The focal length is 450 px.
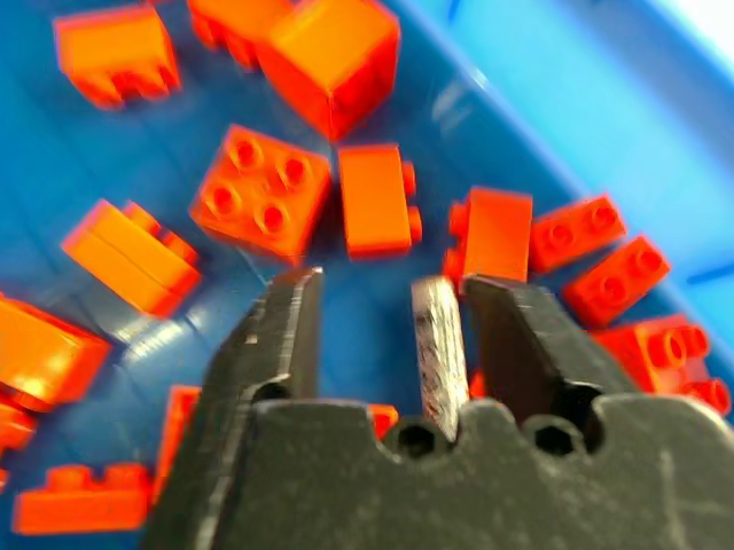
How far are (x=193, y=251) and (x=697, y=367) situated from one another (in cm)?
15.2

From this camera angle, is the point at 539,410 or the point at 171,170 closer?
the point at 539,410

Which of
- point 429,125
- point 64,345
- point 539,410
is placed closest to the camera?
point 539,410

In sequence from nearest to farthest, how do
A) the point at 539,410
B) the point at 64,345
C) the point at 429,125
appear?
the point at 539,410 → the point at 64,345 → the point at 429,125

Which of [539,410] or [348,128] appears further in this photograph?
[348,128]

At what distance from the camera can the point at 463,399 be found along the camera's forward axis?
0.12m

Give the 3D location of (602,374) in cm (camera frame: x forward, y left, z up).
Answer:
(6.8, -3.6, -1.5)

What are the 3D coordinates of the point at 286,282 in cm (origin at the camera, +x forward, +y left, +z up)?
(9.7, 1.6, -0.2)

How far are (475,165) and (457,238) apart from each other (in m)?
0.03

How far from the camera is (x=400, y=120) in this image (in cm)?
15.9

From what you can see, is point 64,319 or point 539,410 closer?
point 539,410

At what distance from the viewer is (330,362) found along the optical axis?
14.0 centimetres

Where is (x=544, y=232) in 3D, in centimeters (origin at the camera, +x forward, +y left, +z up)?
(13.7, -5.5, 1.3)

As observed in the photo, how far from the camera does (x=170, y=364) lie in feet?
0.45

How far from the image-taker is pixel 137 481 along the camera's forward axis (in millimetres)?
120

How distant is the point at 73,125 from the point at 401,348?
0.443 feet

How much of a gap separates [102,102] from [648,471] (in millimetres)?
181

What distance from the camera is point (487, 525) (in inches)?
1.76

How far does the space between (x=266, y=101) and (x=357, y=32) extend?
0.04 meters

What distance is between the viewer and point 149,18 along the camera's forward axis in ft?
0.48

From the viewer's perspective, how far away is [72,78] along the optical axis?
0.14 m

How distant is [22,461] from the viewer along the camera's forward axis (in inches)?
4.97
